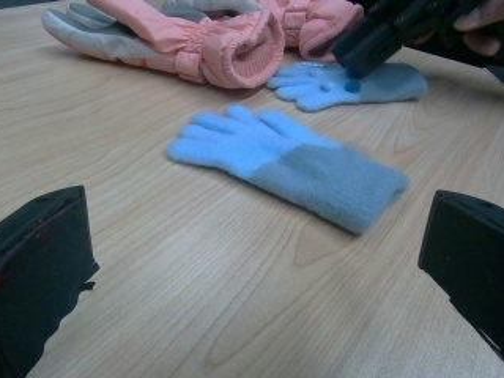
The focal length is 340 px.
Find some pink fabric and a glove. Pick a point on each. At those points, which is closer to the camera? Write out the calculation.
Pink fabric: pixel (222, 52), depth: about 24.2 cm
Glove: pixel (263, 148), depth: about 20.0 cm
Compare the depths: 20.0 < 24.2
Closer: glove
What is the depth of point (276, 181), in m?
0.18
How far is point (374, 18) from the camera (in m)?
0.29
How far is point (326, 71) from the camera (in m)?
0.30
